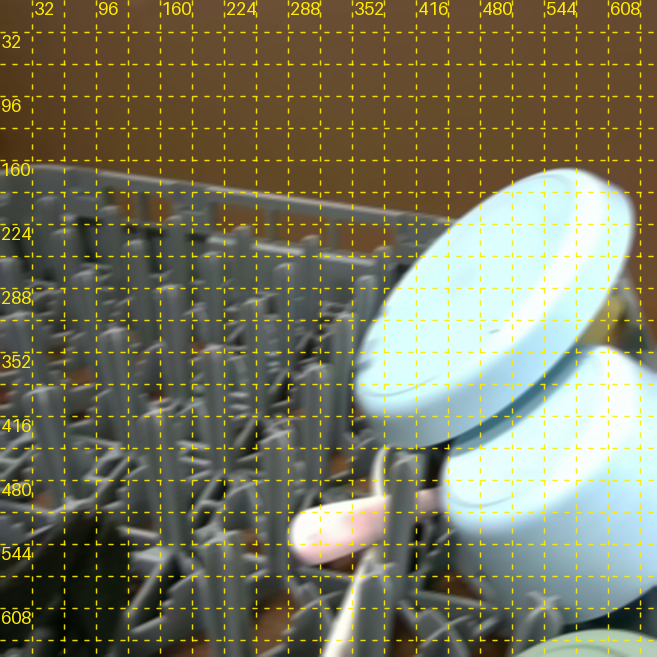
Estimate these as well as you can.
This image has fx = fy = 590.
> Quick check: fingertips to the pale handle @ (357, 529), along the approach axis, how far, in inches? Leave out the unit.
4.2
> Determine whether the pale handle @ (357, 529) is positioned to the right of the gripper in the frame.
no
